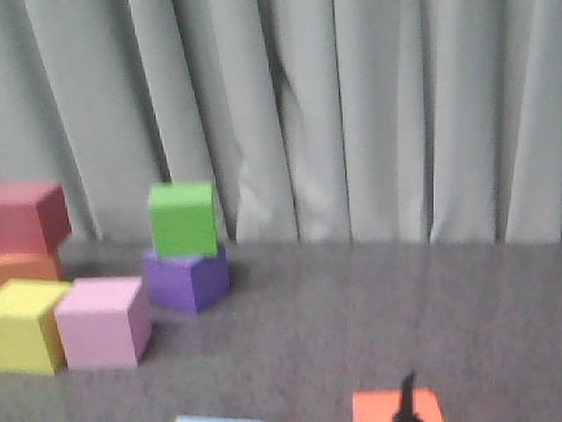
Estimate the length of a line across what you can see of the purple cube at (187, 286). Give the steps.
Real size ≈ 6.0 cm
Edges: (185, 256), (189, 312)
Size in pixels = √((189 − 185)² + (312 − 256)²) = 56 px
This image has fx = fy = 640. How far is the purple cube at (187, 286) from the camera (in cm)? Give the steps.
Distance = focal length × real size ÷ size in pixels = 640 × 6.0 ÷ 56 = 68.6 cm
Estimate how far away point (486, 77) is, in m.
0.737
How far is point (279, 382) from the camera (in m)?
0.565
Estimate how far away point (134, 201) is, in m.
0.801
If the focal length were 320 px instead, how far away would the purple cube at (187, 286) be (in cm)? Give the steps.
Distance = focal length × real size ÷ size in pixels = 320 × 6.0 ÷ 56 = 34.3 cm
